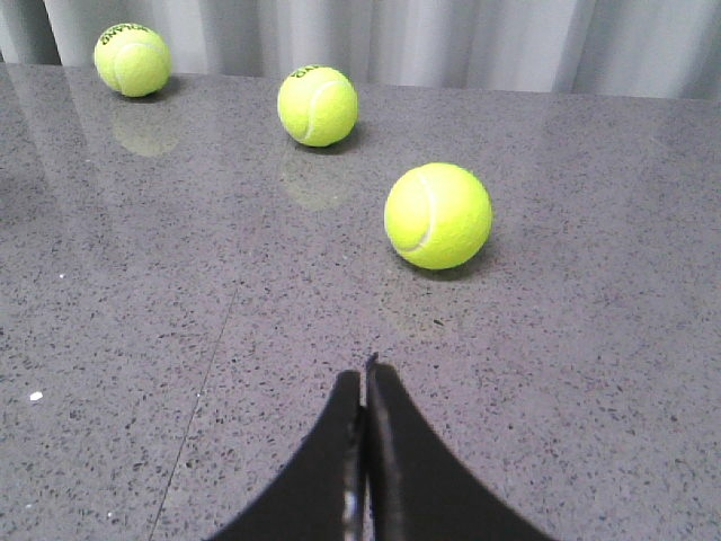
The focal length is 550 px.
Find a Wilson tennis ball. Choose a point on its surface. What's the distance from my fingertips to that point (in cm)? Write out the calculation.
Where the fingertips would meet: pixel (371, 409), depth: about 11.7 cm
Wilson tennis ball: pixel (131, 56), depth: about 51.0 cm
Ahead = object depth - fingertip depth = 51.0 - 11.7 = 39.3 cm
Right of the fingertips: about -20.9 cm
Down from the fingertips: about -21.5 cm
Total distance = sqrt(ahead^2 + right^2 + down^2) = sqrt(39.3^2 + (-20.9)^2 + (-21.5)^2) = 49.4 cm
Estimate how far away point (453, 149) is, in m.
0.496
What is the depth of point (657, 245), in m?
0.394
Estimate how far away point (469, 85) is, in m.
0.629
